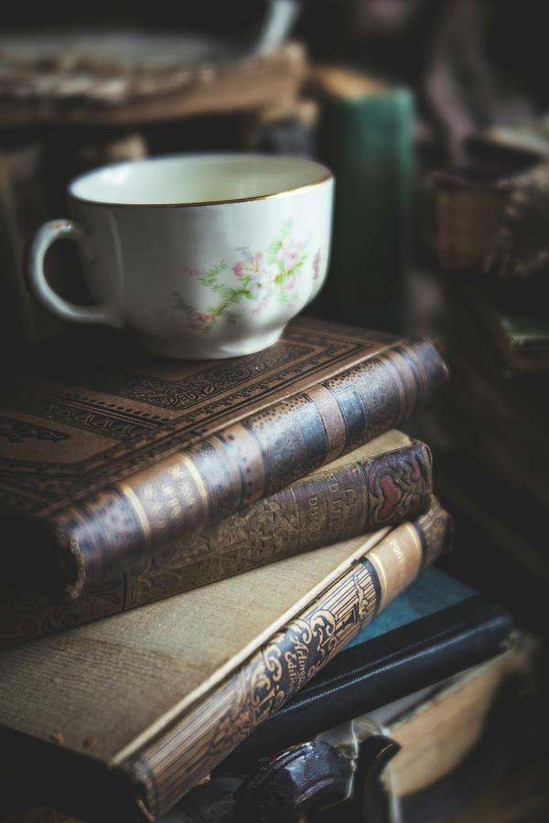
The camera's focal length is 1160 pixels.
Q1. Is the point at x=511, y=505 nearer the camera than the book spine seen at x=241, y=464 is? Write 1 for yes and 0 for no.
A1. 0

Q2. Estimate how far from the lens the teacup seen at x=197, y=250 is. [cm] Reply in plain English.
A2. The teacup seen at x=197, y=250 sits 40.2 centimeters from the camera.

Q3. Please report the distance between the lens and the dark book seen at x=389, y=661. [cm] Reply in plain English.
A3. Along the camera's viewing axis, the dark book seen at x=389, y=661 is 40.6 centimeters out.

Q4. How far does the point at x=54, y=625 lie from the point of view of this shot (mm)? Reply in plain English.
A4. The z-distance from the camera to the point at x=54, y=625 is 379 millimeters.

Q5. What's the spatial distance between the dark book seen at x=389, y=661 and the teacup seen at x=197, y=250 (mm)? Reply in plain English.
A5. A string stretched from the dark book seen at x=389, y=661 to the teacup seen at x=197, y=250 would measure 158 millimeters.

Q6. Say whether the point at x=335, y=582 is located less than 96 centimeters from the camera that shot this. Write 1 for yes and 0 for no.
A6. 1

